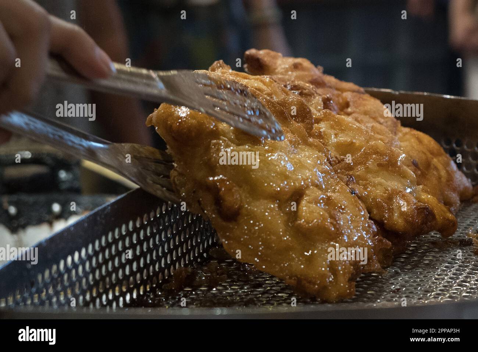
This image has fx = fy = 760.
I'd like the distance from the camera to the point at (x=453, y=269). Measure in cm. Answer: 57.1 cm
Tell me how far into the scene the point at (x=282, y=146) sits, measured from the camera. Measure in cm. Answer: 54.0 cm
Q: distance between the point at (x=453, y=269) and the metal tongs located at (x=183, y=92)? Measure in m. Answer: 0.249 m
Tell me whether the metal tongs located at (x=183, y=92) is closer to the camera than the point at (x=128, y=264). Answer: yep
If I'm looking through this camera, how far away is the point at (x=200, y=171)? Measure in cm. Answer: 53.7 cm
